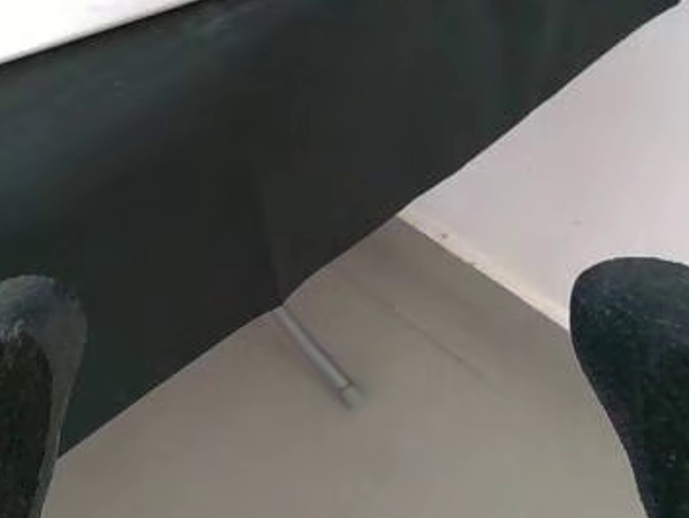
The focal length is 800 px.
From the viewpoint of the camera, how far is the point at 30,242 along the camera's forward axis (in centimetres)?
21.6

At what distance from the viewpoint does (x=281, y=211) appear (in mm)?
285

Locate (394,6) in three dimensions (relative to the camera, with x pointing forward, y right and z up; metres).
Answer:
(0.280, 0.018, 0.090)

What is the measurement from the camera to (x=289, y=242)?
29.5cm

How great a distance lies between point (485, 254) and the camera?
39.24 inches

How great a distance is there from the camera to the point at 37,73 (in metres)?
0.230

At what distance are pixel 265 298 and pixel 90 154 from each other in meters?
0.099

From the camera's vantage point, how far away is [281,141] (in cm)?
26.8

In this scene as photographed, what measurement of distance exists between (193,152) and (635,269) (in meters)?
0.169

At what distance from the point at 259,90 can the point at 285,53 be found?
0.60 inches

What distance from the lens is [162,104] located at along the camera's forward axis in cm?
23.3

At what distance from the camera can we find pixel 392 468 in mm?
876

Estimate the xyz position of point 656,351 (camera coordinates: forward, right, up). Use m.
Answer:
(0.088, 0.033, -0.010)

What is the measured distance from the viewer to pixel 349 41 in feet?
0.892

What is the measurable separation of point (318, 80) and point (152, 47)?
59 mm

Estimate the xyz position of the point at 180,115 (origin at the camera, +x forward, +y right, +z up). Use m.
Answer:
(0.235, -0.050, 0.043)
